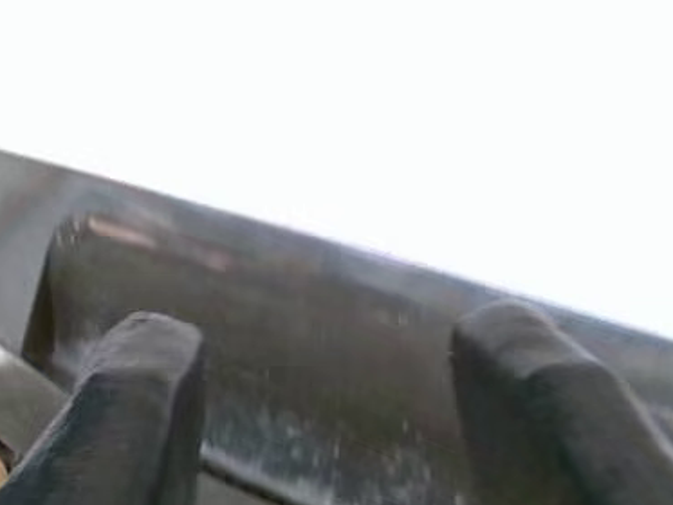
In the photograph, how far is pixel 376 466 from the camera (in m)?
0.293

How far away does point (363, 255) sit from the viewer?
0.299m

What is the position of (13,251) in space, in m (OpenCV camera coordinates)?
(-0.149, 0.000, 0.328)

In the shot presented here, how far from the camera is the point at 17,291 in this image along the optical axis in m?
0.328

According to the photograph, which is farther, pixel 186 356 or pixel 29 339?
pixel 29 339

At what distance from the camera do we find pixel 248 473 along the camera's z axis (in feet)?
1.008

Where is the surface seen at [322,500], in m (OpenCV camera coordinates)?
(-0.006, 0.103, 0.300)

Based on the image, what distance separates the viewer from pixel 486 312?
9.9cm

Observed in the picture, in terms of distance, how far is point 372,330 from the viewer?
29.3 centimetres

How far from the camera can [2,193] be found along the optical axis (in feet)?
1.084

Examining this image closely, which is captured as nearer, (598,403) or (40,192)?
(598,403)

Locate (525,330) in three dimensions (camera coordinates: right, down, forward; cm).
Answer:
(2.3, 1.0, 9.0)

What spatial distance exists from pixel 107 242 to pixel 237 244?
0.061 meters

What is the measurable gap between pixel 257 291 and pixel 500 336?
0.723 feet

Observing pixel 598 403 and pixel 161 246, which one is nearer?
pixel 598 403

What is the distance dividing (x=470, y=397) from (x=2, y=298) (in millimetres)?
291

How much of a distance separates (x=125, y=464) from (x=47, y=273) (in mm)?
286

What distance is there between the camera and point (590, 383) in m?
0.075

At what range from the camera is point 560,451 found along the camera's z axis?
68 mm

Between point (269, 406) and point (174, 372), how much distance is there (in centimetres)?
23.3
